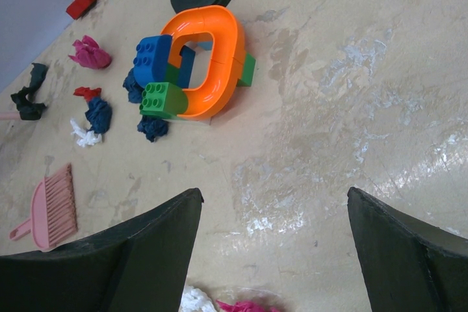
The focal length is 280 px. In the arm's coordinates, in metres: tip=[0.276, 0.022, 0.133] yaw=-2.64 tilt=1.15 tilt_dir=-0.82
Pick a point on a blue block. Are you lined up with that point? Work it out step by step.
Blue block: at (153, 47)
Where the gripper would land if lowered straight down: (337, 221)
Error right in the image ~ -0.174 m
Error up in the image ~ 0.190 m
Image right, in the arm's axes = (cos(yaw), sin(yaw)) = (cos(-2.64), sin(-2.64)) = (-0.877, -0.481)
Image up, in the arm's axes = (-sin(yaw), cos(yaw)) = (0.481, -0.877)
Move = error right * image right + error up * image up = -0.174 * (-0.877, -0.481) + 0.190 * (0.481, -0.877) = (0.244, -0.083) m
Goal = tip + move = (0.276, 0.022) + (0.244, -0.083) = (0.520, -0.061) m
Distance to move = sqrt(0.244**2 + (-0.083)**2) = 0.258 m
Lined up (within 0.02 m)? 0.258 >= 0.02, so no
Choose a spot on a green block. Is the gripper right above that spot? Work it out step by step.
Green block: at (163, 104)
Where the gripper would land if lowered straight down: (337, 221)
Error right in the image ~ -0.156 m
Error up in the image ~ 0.119 m
Image right, in the arm's axes = (cos(yaw), sin(yaw)) = (cos(-2.64), sin(-2.64)) = (-0.877, -0.481)
Image up, in the arm's axes = (-sin(yaw), cos(yaw)) = (0.481, -0.877)
Move = error right * image right + error up * image up = -0.156 * (-0.877, -0.481) + 0.119 * (0.481, -0.877) = (0.194, -0.029) m
Goal = tip + move = (0.276, 0.022) + (0.194, -0.029) = (0.470, -0.007) m
Distance to move = sqrt(0.194**2 + (-0.029)**2) = 0.196 m
Lined up (within 0.02 m)? 0.196 >= 0.02, so no
